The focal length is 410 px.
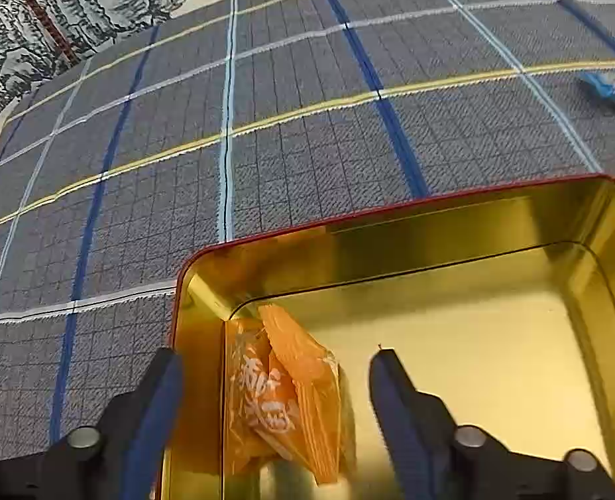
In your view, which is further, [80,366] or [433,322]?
[80,366]

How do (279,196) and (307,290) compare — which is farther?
(279,196)

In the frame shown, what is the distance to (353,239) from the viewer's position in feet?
0.49

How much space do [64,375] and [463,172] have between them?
24.5 cm

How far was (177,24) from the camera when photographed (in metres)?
0.42

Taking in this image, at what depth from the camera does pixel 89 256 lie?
0.24 metres

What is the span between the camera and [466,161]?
204 millimetres

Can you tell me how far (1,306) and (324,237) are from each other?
255 mm

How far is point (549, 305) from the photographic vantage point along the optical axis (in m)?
0.15

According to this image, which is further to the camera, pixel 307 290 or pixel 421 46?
pixel 421 46

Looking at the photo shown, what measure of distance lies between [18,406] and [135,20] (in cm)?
57.1

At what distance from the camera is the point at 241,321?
6.84 inches

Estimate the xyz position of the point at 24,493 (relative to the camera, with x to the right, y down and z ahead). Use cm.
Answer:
(-5.6, 5.0, 5.6)

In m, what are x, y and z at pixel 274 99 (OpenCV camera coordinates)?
(-0.022, -0.106, 0.275)

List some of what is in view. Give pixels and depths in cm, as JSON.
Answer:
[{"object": "checked tablecloth", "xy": [278, 135], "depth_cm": 25.1}, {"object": "orange snack packet", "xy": [288, 400], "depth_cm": 12.6}]

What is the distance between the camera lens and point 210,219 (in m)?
0.23

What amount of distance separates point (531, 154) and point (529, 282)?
0.08m

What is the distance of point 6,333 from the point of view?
0.734 ft
